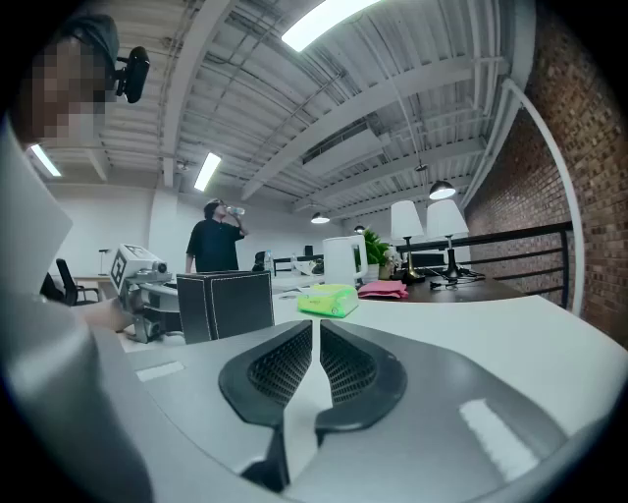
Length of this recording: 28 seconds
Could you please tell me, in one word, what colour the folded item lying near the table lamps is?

Pink

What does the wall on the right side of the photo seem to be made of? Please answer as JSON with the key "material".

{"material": "brick"}

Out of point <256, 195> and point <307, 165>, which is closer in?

point <307, 165>

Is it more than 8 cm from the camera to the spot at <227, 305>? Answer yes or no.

yes

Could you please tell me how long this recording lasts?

The recording lasts 28 seconds.

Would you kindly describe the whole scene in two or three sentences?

This is a fisheye view of an indoor workspace with a white table, a high ceiling with exposed beams and several lights. On and around the tables are a black box, a bright green item, a white jug or kettle, a green plant and two lamps with white shades. One person is close to the camera on the left, and another in dark clothing stands further back, drinking from a bottle.

